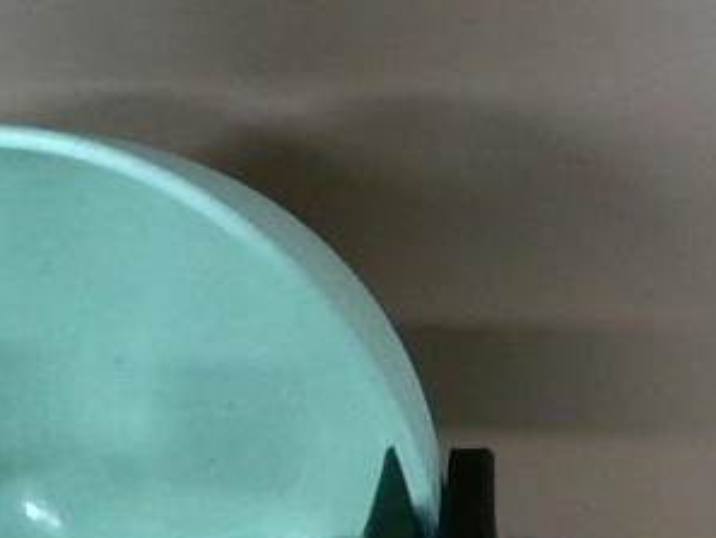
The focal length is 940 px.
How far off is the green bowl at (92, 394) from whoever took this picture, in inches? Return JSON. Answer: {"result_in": 8.0}
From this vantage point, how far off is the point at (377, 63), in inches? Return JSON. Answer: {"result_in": 7.6}
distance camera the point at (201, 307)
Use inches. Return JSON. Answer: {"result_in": 7.6}
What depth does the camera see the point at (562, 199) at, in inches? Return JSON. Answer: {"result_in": 7.7}
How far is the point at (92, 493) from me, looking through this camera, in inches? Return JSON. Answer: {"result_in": 8.3}
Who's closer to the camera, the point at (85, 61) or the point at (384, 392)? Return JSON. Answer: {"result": "point at (384, 392)"}
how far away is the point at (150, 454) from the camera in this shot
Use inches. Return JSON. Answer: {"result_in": 8.2}
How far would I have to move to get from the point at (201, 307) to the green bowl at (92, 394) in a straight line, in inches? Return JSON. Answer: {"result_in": 1.2}
